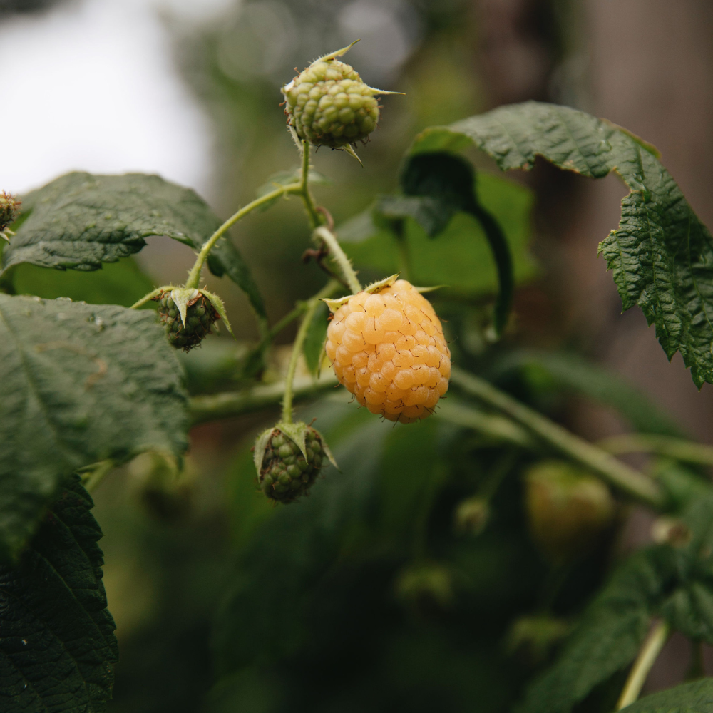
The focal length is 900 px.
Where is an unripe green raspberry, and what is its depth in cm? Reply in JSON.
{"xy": [331, 104], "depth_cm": 12.7}
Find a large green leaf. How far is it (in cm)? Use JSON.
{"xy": [450, 244], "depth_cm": 19.7}
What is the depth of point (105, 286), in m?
0.171
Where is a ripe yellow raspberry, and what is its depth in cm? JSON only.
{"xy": [390, 352], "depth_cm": 12.5}
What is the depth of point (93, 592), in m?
0.127
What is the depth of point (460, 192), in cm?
16.0
